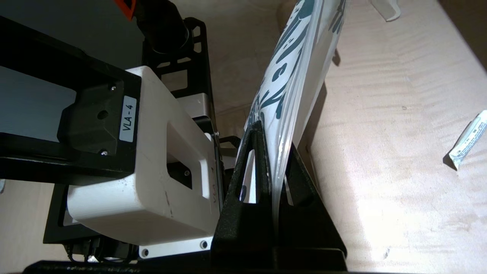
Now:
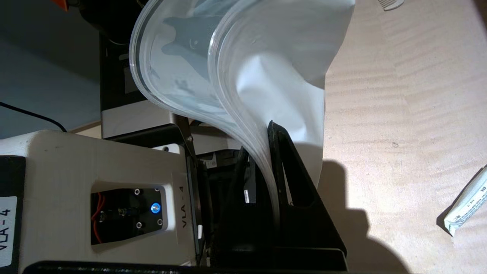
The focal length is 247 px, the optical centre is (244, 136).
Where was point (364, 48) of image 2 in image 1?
[374, 45]
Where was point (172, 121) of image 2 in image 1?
[205, 113]
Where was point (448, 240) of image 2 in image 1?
[454, 174]
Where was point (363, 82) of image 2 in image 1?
[375, 67]
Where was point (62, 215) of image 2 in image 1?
[154, 130]
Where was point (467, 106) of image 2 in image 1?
[454, 80]
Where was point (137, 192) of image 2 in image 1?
hidden
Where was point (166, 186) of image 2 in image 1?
[202, 161]
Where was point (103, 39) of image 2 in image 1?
[146, 51]
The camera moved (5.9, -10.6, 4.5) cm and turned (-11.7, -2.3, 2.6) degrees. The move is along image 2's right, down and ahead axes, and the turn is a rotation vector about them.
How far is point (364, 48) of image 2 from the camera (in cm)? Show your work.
In image 1: (374, 45)
Lens distortion: small
Without the rotation = (374, 45) rotated by (11.7, 2.3, -2.6) degrees = (396, -28)
Shift in y = -28 − 48 = -76 px
Pixels from centre = -28 − 136 = -164 px
Depth = (focal length × move down − pixels from centre × move ahead) ÷ shift = (247 × (-10.6) − (-164) × 4.5) ÷ (-76) = (-2618.2 − (-738)) ÷ (-76) = -1880.2 ÷ (-76) = 24.7 cm
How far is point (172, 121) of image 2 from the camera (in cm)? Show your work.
In image 1: (205, 113)
Lens distortion: small
Without the rotation = (205, 113) rotated by (11.7, 2.3, -2.6) degrees = (212, 62)
Shift in y = 62 − 121 = -59 px
Pixels from centre = 62 − 136 = -74 px
Depth = (focal length × move down − pixels from centre × move ahead) ÷ shift = (247 × (-10.6) − (-74) × 4.5) ÷ (-59) = (-2618.2 − (-333)) ÷ (-59) = -2285.2 ÷ (-59) = 38.7 cm
